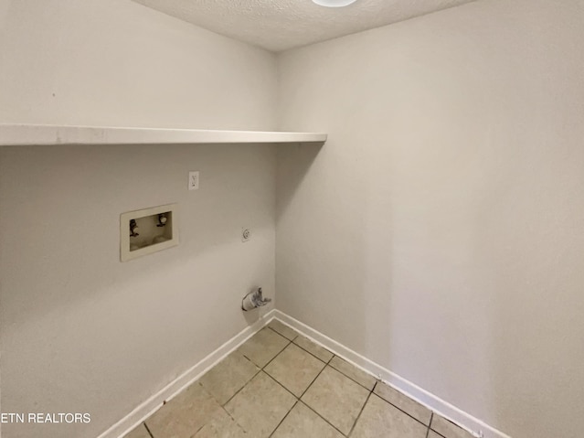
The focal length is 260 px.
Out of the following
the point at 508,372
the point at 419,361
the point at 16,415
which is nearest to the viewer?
the point at 16,415

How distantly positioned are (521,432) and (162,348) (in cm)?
182

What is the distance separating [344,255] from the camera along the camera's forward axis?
1730 mm

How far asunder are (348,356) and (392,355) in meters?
0.32

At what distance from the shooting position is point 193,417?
139cm

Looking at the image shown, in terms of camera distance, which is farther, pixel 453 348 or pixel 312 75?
pixel 312 75

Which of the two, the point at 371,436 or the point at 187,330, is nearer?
the point at 371,436

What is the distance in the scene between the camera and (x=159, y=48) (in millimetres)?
1242

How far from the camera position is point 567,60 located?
3.21 feet

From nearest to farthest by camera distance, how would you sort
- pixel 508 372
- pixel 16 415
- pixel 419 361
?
pixel 16 415 → pixel 508 372 → pixel 419 361

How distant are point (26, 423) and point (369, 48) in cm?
232

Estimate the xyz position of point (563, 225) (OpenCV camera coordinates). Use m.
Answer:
(1.08, 0.03, 1.05)

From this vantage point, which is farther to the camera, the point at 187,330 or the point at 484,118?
the point at 187,330

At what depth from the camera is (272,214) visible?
208cm

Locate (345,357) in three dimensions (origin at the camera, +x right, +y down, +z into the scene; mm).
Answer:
(365, 958, 1813)

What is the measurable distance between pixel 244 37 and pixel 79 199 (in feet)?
4.08

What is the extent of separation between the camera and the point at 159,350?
1.45 metres

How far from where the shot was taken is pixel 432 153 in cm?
132

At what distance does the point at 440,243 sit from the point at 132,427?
1832 millimetres

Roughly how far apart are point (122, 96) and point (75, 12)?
30 centimetres

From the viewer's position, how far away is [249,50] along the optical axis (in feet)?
5.46

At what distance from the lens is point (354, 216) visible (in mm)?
1642

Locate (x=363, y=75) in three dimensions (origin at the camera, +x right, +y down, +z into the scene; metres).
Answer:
(0.40, -0.80, 1.47)
